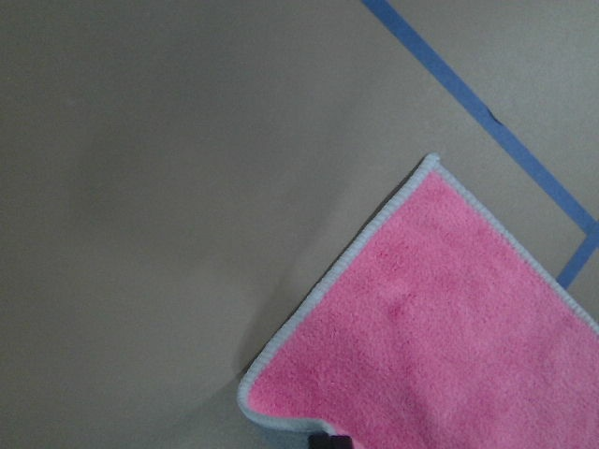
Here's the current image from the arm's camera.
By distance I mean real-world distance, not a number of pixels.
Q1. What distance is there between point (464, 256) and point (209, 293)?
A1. ~138 mm

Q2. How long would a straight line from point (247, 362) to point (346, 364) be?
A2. ~50 mm

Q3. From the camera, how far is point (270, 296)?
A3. ~220 mm

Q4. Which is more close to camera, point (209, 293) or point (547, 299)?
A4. point (209, 293)

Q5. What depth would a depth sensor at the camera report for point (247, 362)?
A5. ~219 mm

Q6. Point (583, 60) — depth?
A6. ~249 mm

